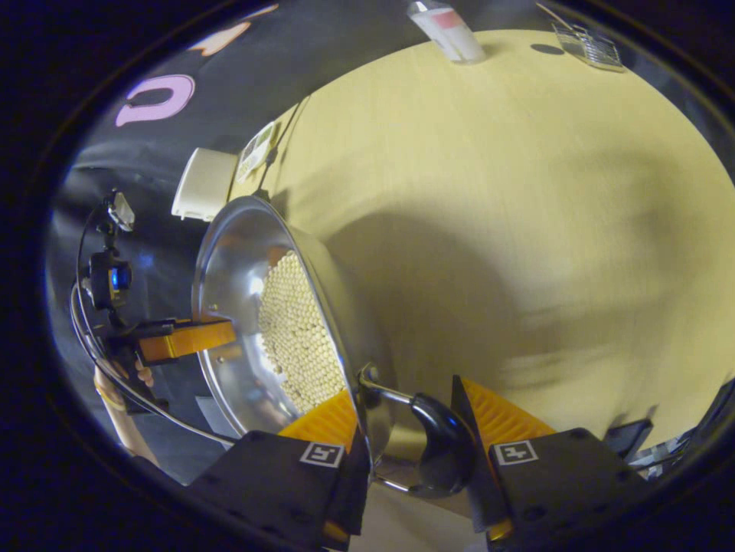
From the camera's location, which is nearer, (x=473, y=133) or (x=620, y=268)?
(x=620, y=268)

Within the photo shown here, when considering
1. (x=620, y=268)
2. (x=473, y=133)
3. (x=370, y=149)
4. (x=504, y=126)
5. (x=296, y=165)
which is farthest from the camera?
(x=296, y=165)

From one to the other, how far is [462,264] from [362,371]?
0.494 ft

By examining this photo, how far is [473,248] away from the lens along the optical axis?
202 mm

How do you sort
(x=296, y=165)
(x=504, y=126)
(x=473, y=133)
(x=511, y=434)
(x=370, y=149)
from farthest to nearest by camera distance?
(x=296, y=165) > (x=370, y=149) > (x=473, y=133) > (x=504, y=126) > (x=511, y=434)

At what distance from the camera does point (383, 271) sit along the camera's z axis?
0.857ft

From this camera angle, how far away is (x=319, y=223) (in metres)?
0.34

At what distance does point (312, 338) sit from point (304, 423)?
120mm

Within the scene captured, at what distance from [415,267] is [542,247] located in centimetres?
12.2

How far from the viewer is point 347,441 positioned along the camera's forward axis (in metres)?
0.07

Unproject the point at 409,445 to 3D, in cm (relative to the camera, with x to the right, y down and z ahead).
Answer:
(3.7, 22.8, 22.4)

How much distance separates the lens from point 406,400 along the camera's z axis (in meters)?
0.09

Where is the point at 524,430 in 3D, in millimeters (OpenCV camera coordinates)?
(57, 69, 63)

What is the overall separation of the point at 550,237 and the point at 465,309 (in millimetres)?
105

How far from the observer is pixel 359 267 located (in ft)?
0.93

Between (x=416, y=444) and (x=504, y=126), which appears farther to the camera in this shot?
(x=416, y=444)

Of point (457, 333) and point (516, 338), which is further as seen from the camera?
point (457, 333)

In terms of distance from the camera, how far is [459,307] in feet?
0.68

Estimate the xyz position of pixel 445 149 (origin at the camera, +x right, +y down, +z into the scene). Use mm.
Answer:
(78, -157, 224)

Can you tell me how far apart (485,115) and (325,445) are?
0.33m

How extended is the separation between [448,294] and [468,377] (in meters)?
0.09

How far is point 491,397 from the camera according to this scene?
97 millimetres

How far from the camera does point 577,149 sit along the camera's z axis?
0.14 meters
